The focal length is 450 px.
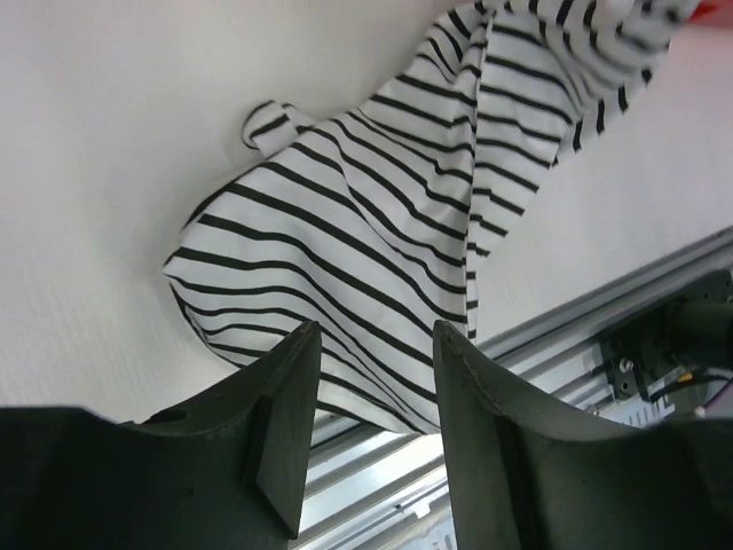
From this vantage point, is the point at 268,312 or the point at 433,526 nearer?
the point at 268,312

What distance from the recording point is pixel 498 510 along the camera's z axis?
7.0 cm

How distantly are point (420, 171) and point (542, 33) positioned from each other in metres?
0.123

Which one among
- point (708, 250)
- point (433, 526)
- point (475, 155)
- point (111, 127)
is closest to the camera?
point (111, 127)

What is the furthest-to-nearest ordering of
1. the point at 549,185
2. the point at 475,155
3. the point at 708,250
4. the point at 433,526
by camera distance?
the point at 708,250 > the point at 549,185 > the point at 433,526 > the point at 475,155

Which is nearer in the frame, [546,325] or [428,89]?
[428,89]

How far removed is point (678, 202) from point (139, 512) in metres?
0.541

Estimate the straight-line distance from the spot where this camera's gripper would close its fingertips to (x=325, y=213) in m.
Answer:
0.125

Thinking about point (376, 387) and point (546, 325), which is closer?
point (376, 387)

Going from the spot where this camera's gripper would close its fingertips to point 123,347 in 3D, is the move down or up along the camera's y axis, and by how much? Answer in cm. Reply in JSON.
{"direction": "down", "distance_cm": 2.2}

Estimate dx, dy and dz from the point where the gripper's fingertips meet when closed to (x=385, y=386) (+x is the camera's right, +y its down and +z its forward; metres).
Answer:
(0.008, 0.054, 0.148)

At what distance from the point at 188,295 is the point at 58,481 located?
22.9cm

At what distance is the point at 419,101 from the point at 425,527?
31.3 centimetres

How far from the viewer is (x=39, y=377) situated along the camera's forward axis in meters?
0.239

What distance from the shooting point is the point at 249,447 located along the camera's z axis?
0.233 feet

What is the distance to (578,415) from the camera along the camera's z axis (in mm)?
77

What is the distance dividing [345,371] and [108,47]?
23.6cm

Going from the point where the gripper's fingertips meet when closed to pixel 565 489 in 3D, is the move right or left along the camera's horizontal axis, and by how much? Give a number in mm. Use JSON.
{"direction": "right", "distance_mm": 21}

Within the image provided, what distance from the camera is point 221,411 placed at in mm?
77

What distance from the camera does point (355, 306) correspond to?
277 mm

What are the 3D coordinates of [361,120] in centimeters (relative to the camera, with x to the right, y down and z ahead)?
(-0.7, -10.1, 29.1)

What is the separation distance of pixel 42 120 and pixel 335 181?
15.8 centimetres

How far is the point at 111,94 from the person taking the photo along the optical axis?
24.8 cm

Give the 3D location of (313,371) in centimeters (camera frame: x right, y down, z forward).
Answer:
(-1.8, 2.9, 13.5)

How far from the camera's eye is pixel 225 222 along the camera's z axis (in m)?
0.248

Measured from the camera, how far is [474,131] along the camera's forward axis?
11.69 inches

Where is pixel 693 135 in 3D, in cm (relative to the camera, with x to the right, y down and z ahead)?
(33.4, -14.6, 46.0)
